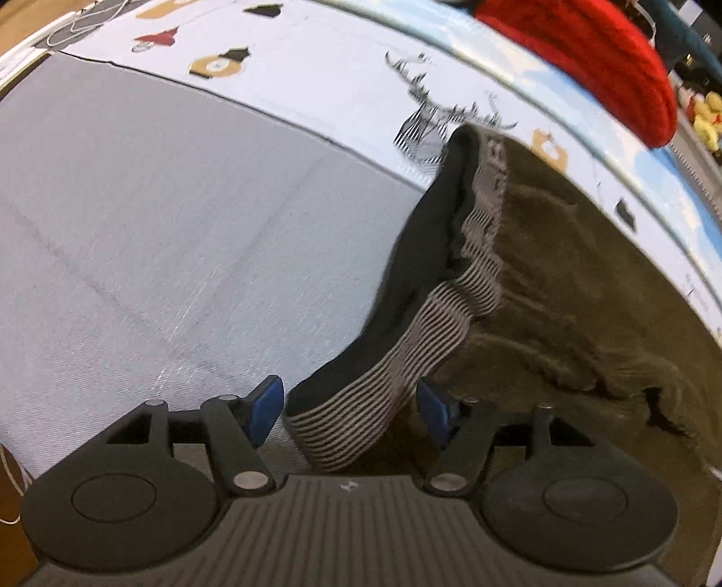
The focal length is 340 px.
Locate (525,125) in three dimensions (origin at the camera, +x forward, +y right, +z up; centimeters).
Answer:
(36.6, 23.6, 23.8)

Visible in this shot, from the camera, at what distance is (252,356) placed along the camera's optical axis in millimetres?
187

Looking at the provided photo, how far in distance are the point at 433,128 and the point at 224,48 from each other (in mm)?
265

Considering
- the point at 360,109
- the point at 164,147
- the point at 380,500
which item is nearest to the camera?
the point at 380,500

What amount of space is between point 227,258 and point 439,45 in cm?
47.5

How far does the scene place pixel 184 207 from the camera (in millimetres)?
210

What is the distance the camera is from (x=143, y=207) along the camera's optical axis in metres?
0.203

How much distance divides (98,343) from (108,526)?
17.2 cm

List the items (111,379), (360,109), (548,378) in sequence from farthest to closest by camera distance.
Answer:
(360,109) → (548,378) → (111,379)

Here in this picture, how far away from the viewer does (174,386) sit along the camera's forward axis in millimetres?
169

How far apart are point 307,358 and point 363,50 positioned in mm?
386

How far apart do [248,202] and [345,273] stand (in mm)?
87

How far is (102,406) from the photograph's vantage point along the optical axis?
0.501 ft

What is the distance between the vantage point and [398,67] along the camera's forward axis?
1.119 ft

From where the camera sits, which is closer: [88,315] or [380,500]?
[380,500]

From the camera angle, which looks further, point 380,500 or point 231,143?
point 231,143

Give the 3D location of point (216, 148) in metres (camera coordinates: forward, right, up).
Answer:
(0.234, -0.109, 0.122)

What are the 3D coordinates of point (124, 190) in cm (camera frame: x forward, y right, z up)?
(20.3, -17.4, 8.4)

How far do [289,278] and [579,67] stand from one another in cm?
80.0

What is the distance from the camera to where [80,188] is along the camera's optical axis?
0.637 ft

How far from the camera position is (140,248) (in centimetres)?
19.2

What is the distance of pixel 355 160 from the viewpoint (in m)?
0.261

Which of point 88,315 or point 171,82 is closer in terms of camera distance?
point 88,315
